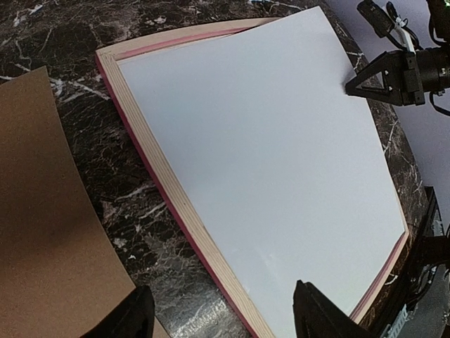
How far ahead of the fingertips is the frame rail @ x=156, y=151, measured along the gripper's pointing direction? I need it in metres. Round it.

0.12 m along the approach axis.

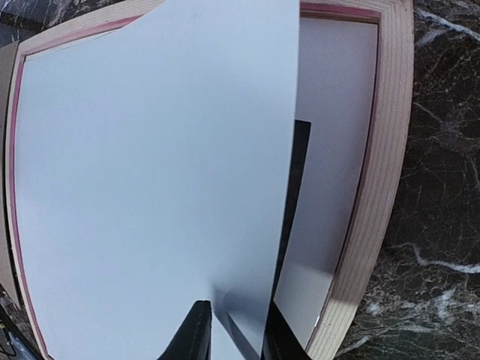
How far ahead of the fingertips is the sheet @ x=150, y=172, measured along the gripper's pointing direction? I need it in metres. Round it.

0.07 m along the approach axis.

